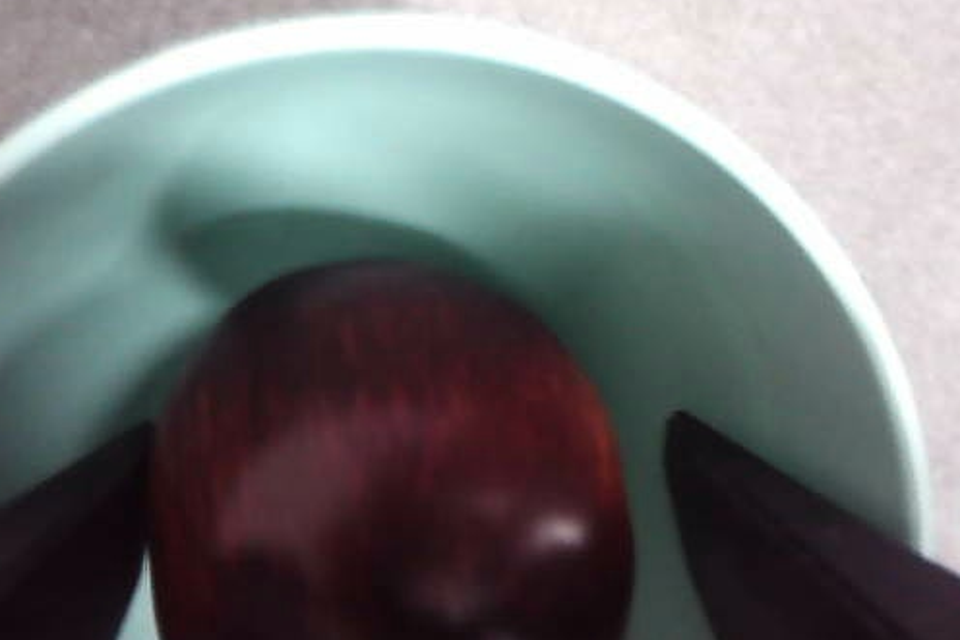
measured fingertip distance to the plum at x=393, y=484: 0.036 meters
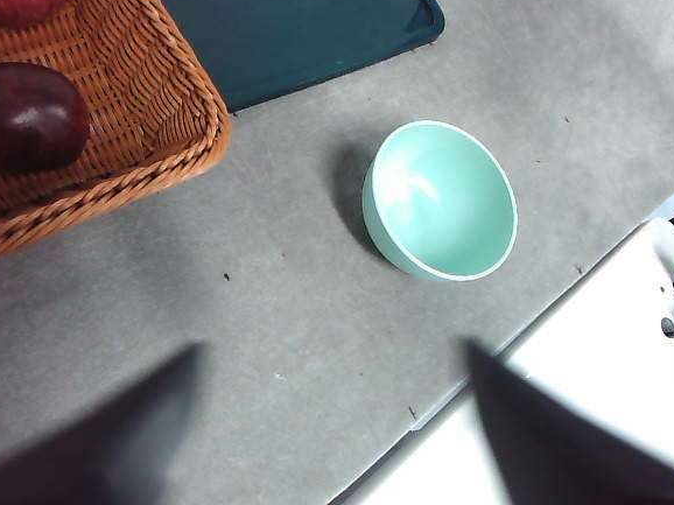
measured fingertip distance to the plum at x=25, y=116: 0.225 meters
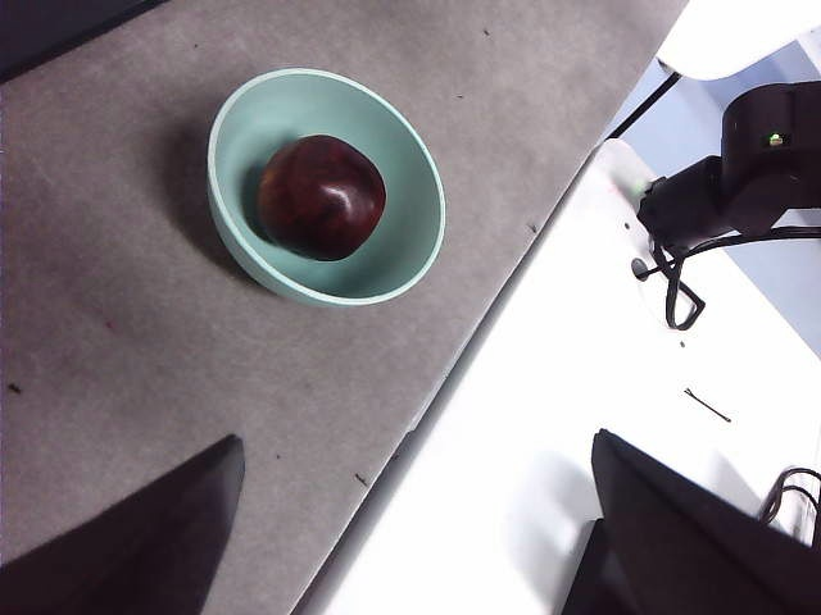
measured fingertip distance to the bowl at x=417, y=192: 0.215 meters
